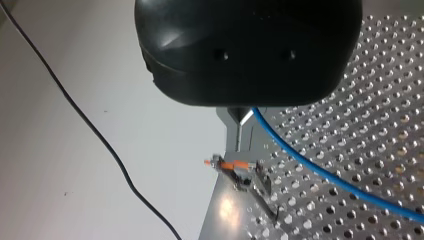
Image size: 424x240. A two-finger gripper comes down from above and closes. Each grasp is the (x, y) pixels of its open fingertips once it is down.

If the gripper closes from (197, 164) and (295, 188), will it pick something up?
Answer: Yes

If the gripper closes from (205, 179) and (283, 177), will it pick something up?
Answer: Yes

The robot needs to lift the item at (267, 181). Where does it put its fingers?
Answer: [[240, 197], [245, 156]]

